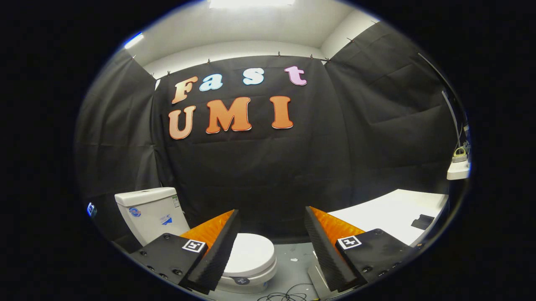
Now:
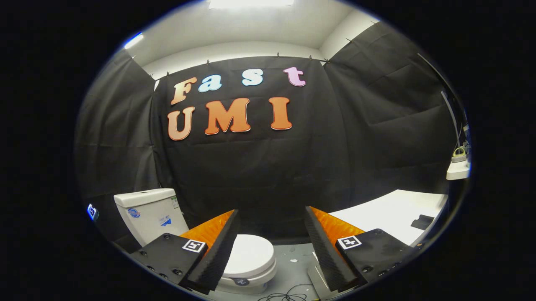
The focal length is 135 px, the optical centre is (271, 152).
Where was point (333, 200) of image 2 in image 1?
[334, 200]
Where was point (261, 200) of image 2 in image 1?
[262, 199]
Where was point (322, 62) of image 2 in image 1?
[323, 61]
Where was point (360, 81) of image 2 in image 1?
[361, 80]
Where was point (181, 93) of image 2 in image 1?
[182, 92]
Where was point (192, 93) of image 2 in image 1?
[193, 93]
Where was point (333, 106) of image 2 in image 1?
[334, 106]
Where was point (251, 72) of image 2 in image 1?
[252, 71]
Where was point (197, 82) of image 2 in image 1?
[197, 81]
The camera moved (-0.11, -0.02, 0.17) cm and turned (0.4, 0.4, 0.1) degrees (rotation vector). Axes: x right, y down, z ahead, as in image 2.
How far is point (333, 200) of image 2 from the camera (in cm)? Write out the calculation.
Match in image 1: (334, 200)
Lens distortion: too large to triangulate
Depth by eye: about 107.0 cm
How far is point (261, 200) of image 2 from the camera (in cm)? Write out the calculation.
Match in image 1: (262, 199)
Lens distortion: too large to triangulate
Depth by eye: about 109.5 cm
